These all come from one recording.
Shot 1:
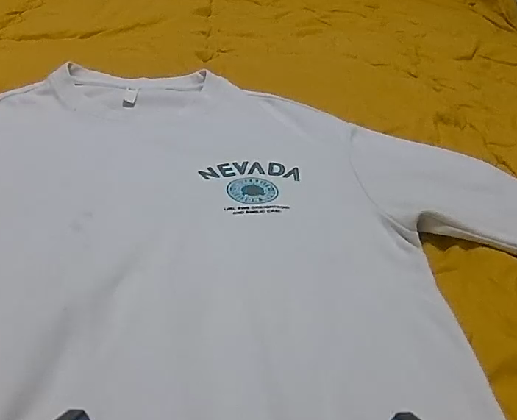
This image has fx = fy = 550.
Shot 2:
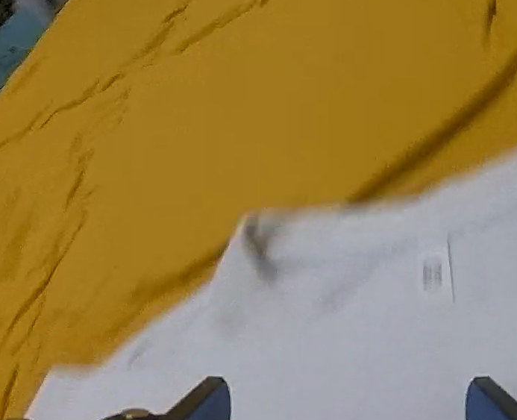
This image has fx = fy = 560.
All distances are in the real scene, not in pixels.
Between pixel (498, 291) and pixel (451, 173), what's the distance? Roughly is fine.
7 cm.
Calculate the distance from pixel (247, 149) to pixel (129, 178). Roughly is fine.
11 cm.
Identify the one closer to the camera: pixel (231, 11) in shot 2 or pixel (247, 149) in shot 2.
Pixel (247, 149) in shot 2.
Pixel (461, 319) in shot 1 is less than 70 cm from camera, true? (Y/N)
Y.
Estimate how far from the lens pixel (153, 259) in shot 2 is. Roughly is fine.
33 cm.
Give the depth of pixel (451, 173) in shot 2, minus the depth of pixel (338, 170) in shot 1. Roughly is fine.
-35 cm.
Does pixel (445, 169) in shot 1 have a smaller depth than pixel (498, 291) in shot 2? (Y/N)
N.
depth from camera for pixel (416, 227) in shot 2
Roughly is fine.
23 cm.
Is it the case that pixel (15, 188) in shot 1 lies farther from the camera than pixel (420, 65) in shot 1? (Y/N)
N.
